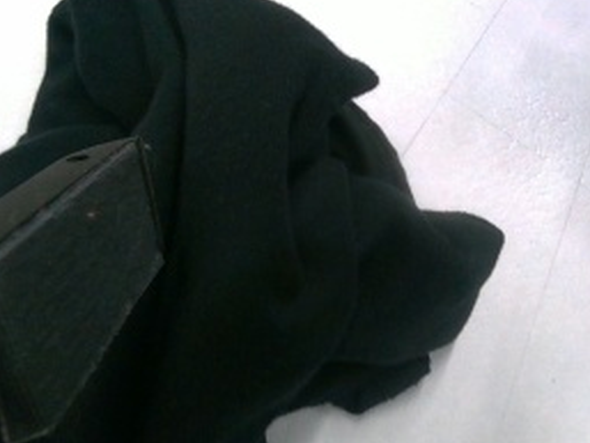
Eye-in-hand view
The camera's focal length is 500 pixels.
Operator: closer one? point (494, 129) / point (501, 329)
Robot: point (501, 329)
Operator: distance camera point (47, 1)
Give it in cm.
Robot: 24.9 cm
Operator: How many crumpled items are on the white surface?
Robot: Just one
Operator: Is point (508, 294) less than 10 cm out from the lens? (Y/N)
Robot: N
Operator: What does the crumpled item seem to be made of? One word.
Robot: Fabric
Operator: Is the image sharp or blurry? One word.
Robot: Blurry
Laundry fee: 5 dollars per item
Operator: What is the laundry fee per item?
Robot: 5 dollars
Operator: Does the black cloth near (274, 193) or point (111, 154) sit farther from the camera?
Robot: the black cloth near (274, 193)
